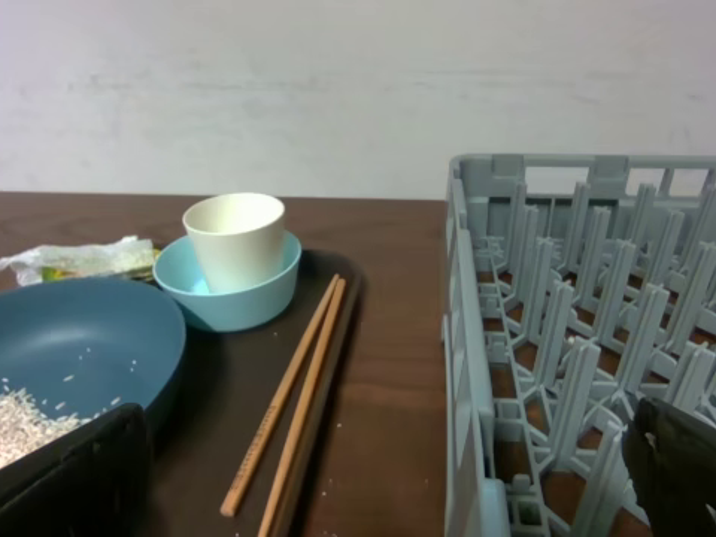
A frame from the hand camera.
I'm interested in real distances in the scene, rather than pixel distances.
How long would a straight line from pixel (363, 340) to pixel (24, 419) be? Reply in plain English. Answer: The real-world distance between pixel (363, 340) and pixel (24, 419) is approximately 22.9cm.
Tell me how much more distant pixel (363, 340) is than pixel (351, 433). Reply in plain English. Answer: The extra depth of pixel (363, 340) over pixel (351, 433) is 7.7cm.
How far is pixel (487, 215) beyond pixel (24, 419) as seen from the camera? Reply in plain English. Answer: The difference in camera distance, pixel (487, 215) minus pixel (24, 419), is 15.5cm.
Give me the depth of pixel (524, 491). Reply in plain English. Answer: From the viewpoint of this photo, pixel (524, 491) is 24.3cm away.
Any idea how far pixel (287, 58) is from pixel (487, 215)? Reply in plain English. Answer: The actual distance between pixel (287, 58) and pixel (487, 215) is close to 29.1cm.
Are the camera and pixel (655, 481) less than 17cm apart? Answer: Yes.
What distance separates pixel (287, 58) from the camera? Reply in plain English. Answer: The camera sees pixel (287, 58) at a depth of 55.3cm.
